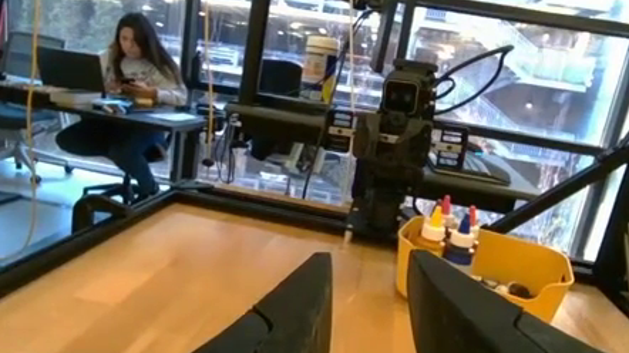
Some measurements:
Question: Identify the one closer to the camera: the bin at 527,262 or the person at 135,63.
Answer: bin

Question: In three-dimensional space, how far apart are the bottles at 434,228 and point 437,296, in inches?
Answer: 19.6

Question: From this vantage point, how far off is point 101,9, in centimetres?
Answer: 320.5

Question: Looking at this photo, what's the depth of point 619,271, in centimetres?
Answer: 70.3

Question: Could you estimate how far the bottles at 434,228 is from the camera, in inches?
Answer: 22.1

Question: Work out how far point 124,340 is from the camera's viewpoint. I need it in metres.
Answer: 0.407

